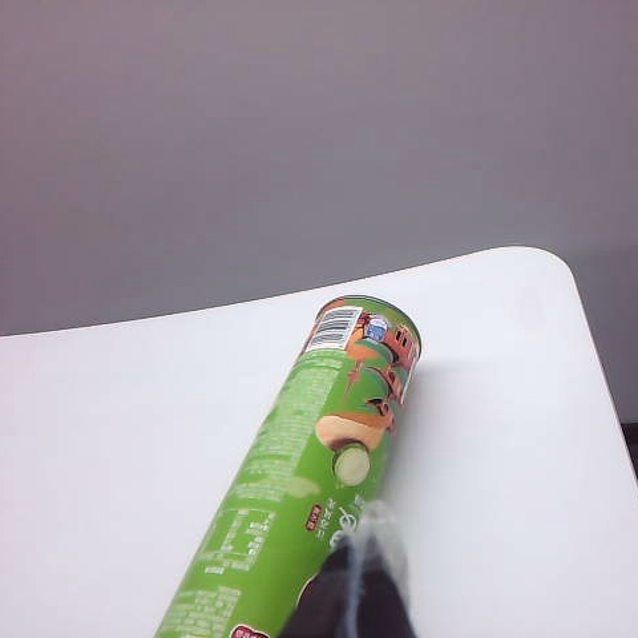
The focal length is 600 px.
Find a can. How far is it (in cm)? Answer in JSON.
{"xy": [313, 465], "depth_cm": 27.4}
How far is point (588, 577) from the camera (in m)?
0.276
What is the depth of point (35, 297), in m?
0.937
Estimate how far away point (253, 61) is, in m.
0.671
